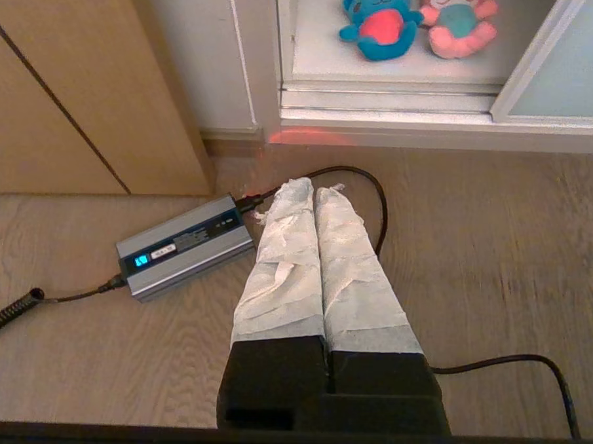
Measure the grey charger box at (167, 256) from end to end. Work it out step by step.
Real span ~ 22.7 cm
Opposite edges: (123, 276), (243, 222)
Span in pixels = sqrt((243 - 123)**2 + (276 - 222)**2) = 132 px
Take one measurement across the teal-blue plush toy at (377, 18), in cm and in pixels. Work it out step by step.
Real span ~ 14.3 cm
Opposite edges: (347, 15), (418, 24)
Span in pixels = sqrt((418 - 347)**2 + (24 - 15)**2) = 72 px
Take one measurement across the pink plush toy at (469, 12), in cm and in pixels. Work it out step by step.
Real span ~ 12.5 cm
Opposite edges: (431, 26), (496, 3)
Span in pixels = sqrt((496 - 431)**2 + (26 - 3)**2) = 69 px
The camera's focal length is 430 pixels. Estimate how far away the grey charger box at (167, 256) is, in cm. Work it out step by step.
Depth = focal length * real span / span in pixels = 430 * 22.7 / 132 = 73.9 cm
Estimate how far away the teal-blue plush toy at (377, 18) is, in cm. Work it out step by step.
Depth = focal length * real span / span in pixels = 430 * 14.3 / 72 = 85.4 cm
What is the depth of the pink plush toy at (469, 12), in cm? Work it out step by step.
Depth = focal length * real span / span in pixels = 430 * 12.5 / 69 = 77.9 cm
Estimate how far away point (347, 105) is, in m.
0.825
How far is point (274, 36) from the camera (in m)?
0.638
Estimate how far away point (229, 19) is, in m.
0.592
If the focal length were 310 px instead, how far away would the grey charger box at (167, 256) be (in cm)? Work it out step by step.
Depth = focal length * real span / span in pixels = 310 * 22.7 / 132 = 53.3 cm
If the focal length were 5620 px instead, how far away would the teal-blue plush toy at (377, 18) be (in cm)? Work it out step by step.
Depth = focal length * real span / span in pixels = 5620 * 14.3 / 72 = 1116.2 cm
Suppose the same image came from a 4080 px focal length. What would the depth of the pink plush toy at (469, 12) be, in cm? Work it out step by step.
Depth = focal length * real span / span in pixels = 4080 * 12.5 / 69 = 739.1 cm
